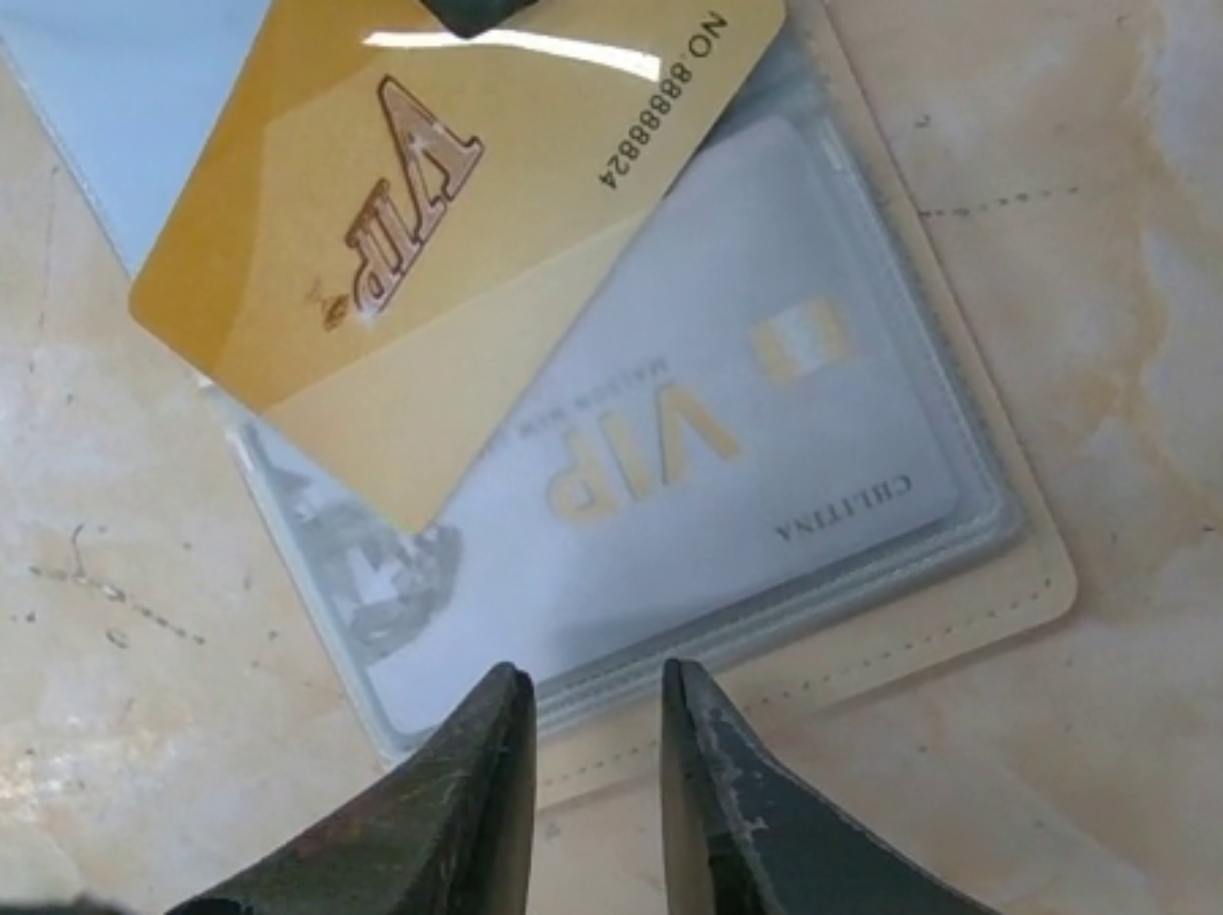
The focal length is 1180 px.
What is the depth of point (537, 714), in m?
0.167
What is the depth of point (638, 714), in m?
0.168
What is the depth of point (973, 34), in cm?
14.5
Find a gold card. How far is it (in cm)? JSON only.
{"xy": [429, 181], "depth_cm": 15.1}
